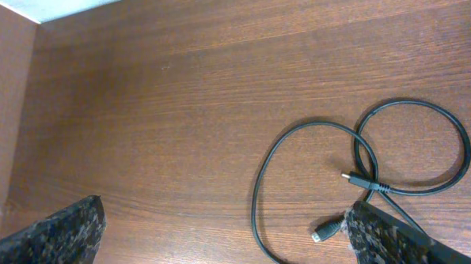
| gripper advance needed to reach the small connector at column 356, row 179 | 0.17m |
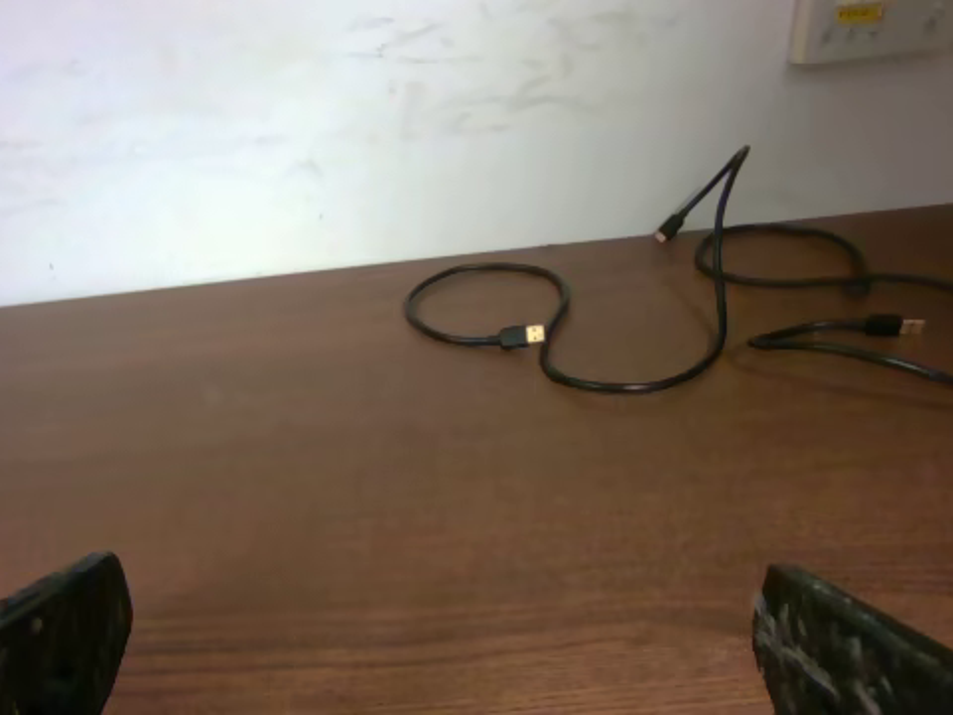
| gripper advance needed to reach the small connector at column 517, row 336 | 0.37m |
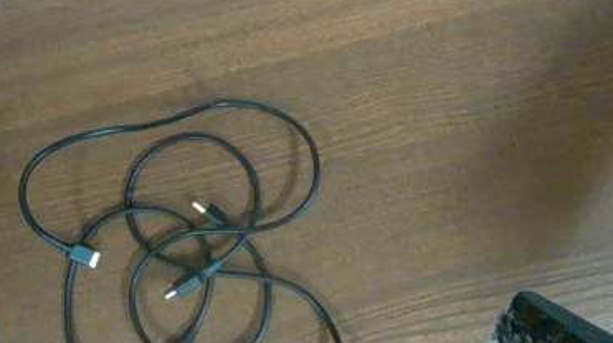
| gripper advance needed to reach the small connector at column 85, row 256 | 0.30m |
